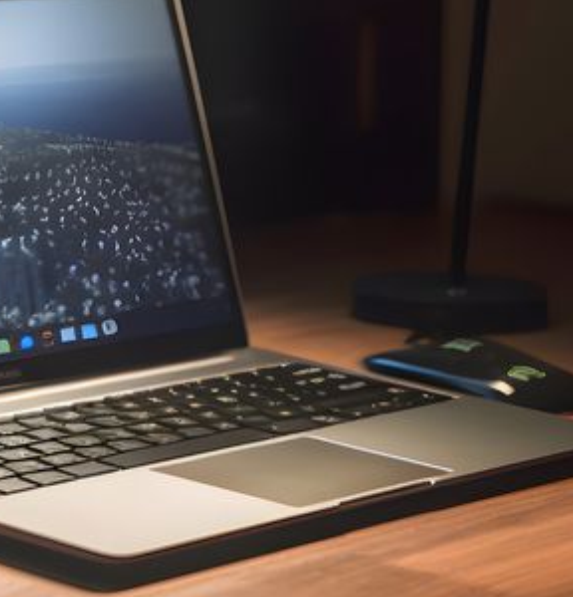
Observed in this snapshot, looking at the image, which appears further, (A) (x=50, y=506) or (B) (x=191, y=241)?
(B) (x=191, y=241)

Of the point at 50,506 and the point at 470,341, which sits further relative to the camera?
the point at 470,341

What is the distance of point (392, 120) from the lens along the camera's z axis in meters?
2.09

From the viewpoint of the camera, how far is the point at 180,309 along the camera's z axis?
1326 millimetres

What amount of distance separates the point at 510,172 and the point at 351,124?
19 centimetres

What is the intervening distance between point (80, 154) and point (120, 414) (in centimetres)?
23

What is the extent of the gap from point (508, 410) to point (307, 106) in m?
0.88

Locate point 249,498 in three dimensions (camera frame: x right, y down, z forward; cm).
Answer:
(-2, 10, 101)

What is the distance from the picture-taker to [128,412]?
45.8 inches

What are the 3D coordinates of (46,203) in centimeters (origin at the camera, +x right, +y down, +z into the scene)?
(-15, -6, 128)

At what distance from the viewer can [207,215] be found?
1362 millimetres

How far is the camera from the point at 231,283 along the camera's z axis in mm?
1356

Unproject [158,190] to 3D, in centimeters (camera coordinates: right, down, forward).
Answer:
(-9, -7, 134)

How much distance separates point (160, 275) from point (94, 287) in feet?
0.18

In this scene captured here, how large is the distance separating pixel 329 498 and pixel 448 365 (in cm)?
30

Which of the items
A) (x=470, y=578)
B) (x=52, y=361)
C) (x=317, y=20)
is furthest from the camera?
(x=317, y=20)

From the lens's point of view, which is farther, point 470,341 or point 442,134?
point 442,134

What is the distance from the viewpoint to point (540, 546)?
999 millimetres

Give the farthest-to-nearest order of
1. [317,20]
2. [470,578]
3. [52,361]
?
[317,20] > [52,361] > [470,578]

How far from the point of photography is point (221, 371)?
1.30 meters

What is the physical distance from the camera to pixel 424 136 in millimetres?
2117

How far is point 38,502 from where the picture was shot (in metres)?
0.99

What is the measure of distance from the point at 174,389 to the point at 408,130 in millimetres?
929
